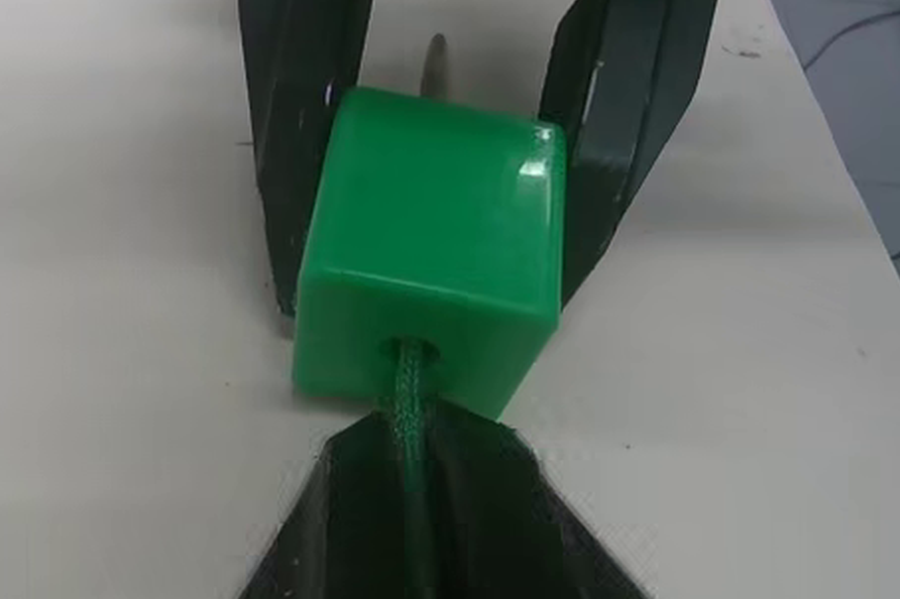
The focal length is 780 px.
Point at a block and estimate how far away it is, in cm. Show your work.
Position in the image: (441, 205)
Edges: (308, 237), (559, 269)
Size in pixels = sqrt((559 - 308)**2 + (269 - 237)**2) = 253 px
True size ~ 3.0 cm
Depth = focal length * true size / size in pixels = 780 * 3.0 / 253 = 9.2 cm
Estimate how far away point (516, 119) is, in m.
0.10
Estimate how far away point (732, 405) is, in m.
0.11
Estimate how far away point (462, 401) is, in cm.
10.2
